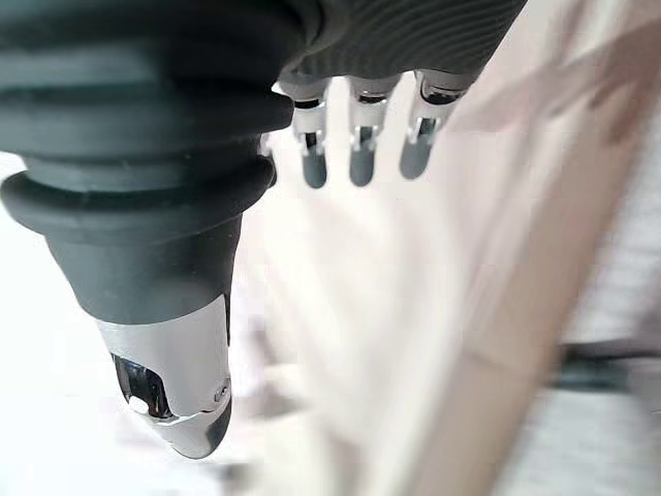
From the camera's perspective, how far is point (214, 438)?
10.0 centimetres

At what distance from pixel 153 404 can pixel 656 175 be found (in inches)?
25.79

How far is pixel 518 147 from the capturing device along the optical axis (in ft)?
0.96

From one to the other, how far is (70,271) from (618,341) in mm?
609

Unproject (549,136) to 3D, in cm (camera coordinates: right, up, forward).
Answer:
(23.2, 12.4, 32.3)

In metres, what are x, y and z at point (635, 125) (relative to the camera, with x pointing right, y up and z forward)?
(0.330, 0.141, 0.332)

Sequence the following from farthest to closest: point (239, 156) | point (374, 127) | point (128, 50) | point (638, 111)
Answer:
point (638, 111)
point (374, 127)
point (239, 156)
point (128, 50)

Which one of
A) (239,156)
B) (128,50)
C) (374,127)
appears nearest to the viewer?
(128,50)

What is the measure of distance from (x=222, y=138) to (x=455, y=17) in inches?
2.34

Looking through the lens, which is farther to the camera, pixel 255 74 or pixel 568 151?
pixel 568 151

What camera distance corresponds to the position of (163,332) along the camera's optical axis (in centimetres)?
7.1

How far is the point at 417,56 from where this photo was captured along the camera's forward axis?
0.284 ft

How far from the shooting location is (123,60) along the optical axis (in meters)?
0.04

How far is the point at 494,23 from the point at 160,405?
0.12m

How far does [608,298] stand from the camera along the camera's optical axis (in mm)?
459

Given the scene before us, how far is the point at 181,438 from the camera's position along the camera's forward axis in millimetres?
93

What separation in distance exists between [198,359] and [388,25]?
88 mm

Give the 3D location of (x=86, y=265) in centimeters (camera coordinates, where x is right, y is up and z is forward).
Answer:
(-4.1, 0.0, 5.8)

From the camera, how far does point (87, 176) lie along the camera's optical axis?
51 millimetres

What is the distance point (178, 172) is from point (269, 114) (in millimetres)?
21

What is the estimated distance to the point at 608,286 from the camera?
1.512ft

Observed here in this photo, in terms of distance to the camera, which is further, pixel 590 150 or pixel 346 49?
pixel 590 150

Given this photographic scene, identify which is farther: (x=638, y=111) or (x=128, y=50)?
(x=638, y=111)
